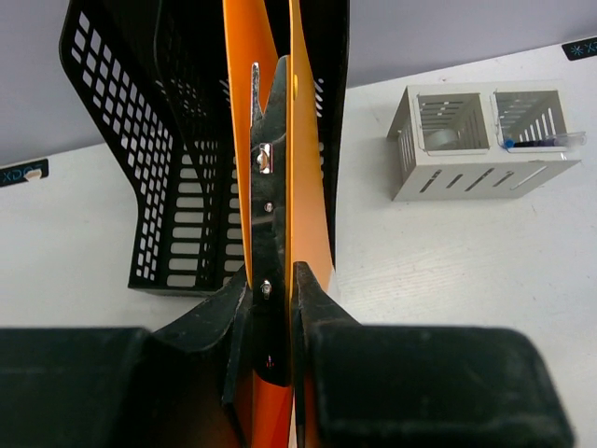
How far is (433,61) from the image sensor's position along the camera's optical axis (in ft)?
1.932

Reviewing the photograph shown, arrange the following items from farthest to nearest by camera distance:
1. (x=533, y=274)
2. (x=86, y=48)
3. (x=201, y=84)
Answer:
(x=533, y=274) → (x=201, y=84) → (x=86, y=48)

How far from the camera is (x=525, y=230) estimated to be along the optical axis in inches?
20.49

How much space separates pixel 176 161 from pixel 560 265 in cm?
57.8

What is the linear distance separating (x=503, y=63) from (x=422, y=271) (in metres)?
0.380

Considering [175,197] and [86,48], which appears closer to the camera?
[86,48]

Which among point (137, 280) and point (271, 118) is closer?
point (271, 118)

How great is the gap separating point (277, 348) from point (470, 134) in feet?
1.471

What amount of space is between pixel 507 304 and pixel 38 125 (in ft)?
2.343

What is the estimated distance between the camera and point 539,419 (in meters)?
0.029

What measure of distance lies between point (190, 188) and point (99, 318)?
0.230m

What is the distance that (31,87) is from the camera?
465 millimetres

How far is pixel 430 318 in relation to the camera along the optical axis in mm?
495

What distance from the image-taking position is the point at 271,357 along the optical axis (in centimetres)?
11.5

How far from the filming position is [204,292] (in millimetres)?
460

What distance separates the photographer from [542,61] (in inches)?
23.42

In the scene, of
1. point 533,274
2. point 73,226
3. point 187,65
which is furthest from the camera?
point 73,226

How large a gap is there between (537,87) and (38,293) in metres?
0.726

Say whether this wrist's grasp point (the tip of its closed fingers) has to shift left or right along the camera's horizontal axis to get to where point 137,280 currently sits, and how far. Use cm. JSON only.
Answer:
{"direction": "left", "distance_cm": 18.7}

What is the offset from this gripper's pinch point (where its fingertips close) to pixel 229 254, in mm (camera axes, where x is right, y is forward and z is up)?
(-84, 383, -22)

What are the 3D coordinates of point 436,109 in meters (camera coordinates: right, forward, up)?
(0.187, 0.471, 0.152)

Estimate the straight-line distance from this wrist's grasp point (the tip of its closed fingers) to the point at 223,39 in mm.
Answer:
331

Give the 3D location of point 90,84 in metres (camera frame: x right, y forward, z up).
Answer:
(-0.200, 0.361, 0.143)

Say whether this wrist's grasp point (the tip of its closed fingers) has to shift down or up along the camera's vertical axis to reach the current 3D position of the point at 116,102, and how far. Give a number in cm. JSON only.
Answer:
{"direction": "up", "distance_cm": 15.3}

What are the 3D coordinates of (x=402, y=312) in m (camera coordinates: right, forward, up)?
(0.152, 0.500, -0.116)

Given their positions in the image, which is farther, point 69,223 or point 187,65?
point 69,223

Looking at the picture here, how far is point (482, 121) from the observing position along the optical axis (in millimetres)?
432
